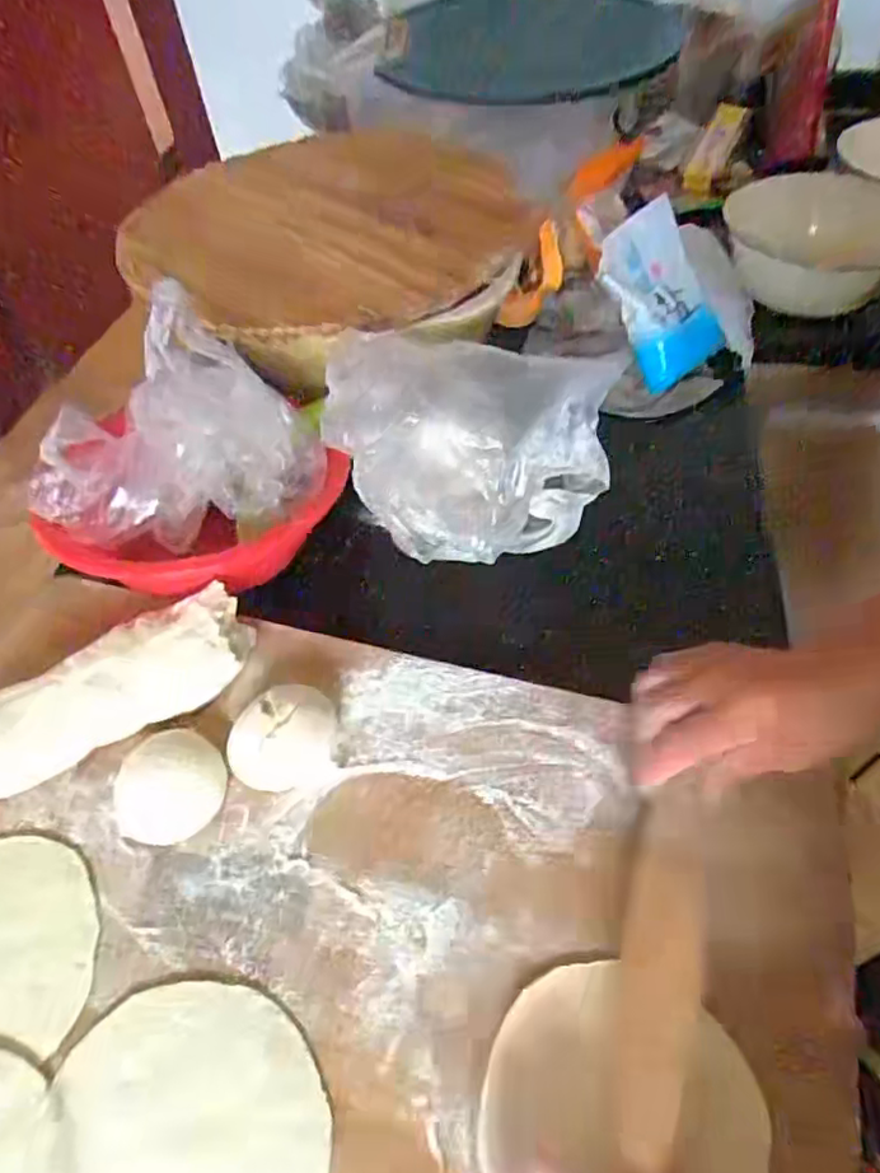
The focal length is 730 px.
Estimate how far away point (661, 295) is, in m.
0.709
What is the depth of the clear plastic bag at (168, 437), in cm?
50.5
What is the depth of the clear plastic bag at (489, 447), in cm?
53.0
